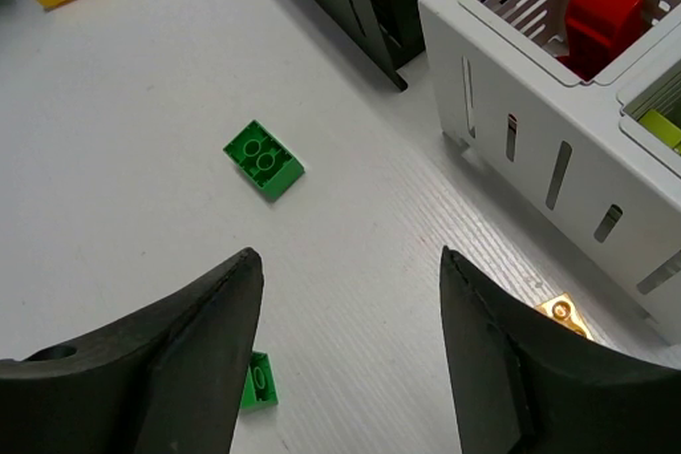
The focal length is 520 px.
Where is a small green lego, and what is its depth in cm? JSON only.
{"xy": [260, 392], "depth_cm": 31.3}
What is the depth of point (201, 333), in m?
0.098
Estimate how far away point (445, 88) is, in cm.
29.2
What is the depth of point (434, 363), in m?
0.306
